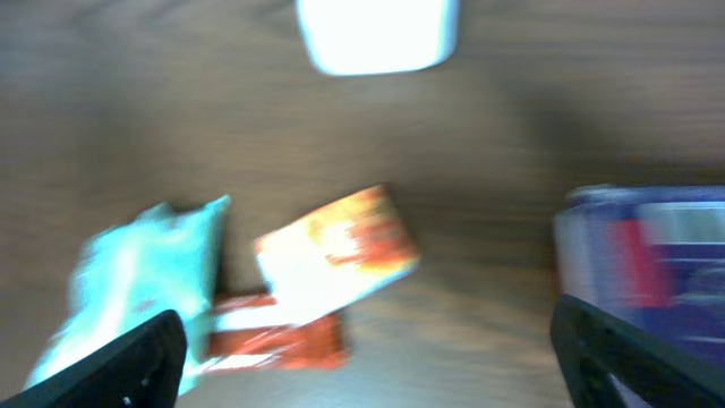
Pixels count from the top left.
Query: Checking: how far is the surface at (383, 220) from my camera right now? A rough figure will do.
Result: around 21 centimetres
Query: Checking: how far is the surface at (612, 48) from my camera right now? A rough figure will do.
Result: around 24 centimetres
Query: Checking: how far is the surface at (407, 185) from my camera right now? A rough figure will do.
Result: around 24 centimetres
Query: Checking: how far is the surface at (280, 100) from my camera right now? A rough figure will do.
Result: around 28 centimetres
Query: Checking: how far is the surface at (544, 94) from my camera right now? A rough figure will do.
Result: around 24 centimetres
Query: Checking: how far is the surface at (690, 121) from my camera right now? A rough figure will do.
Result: around 22 centimetres
